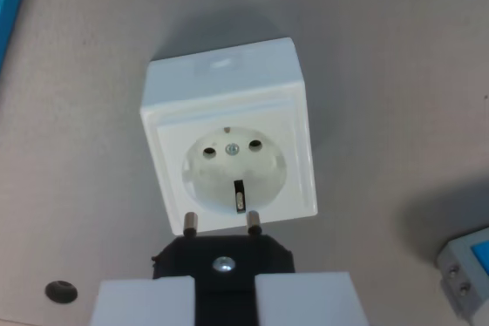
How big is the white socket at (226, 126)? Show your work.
Physical span ≈ 7.4 cm
Edges: (215, 51), (242, 225)
Apparent span = sqrt((242 - 215)^2 + (225 - 51)^2) = 176 px
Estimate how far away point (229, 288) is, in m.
0.11
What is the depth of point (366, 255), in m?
0.29
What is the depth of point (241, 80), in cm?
19.6
